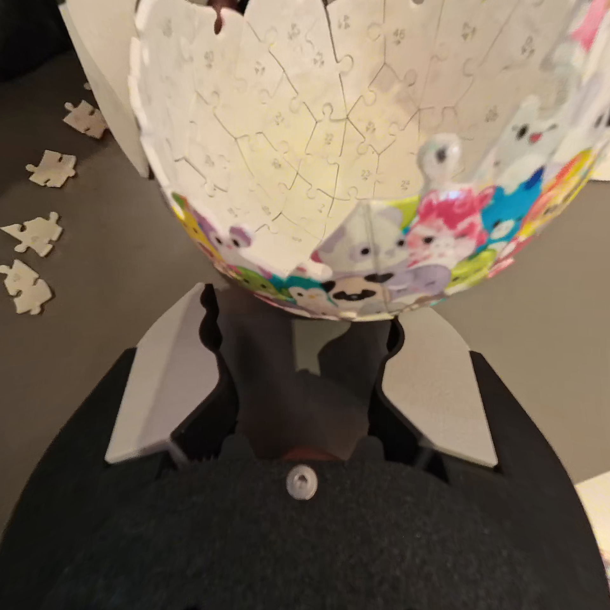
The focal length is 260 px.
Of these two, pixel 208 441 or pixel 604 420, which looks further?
pixel 604 420

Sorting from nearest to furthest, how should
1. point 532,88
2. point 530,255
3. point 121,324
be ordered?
point 532,88
point 530,255
point 121,324

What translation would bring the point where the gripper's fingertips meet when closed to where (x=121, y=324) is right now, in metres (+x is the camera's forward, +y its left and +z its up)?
(0.018, 0.115, -0.022)

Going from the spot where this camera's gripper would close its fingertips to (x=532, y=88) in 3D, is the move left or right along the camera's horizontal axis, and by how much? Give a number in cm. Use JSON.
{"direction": "right", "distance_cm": 5.5}

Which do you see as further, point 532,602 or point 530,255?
point 530,255

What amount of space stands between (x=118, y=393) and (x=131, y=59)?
3.47 inches

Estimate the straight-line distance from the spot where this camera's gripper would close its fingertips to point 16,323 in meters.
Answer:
0.194

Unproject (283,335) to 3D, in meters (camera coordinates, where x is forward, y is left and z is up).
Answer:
(0.148, 0.013, -0.018)

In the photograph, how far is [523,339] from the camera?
0.133 metres

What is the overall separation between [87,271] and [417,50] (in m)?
0.217

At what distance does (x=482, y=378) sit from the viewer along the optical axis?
76mm

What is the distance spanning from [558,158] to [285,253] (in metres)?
0.055

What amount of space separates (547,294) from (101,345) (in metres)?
0.259

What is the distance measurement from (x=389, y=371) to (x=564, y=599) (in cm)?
4.8

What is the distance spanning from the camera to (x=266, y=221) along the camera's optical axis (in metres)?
0.089

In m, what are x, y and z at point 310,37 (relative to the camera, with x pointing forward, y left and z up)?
(0.107, -0.002, 0.112)

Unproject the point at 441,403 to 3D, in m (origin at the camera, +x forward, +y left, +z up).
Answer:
(0.068, -0.037, -0.026)

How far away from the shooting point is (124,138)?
0.109m

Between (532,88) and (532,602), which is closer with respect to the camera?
(532,602)

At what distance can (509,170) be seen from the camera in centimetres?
4.6

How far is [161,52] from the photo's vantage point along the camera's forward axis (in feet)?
0.251

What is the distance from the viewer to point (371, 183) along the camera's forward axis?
4.85 inches

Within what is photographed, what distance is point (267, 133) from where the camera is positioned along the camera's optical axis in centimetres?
11.5

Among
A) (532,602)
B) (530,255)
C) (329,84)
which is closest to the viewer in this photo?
(532,602)

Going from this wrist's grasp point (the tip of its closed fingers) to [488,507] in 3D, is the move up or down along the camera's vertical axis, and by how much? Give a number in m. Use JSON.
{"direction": "down", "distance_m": 0.049}

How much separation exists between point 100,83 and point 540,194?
148 millimetres

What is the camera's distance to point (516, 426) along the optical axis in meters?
0.063
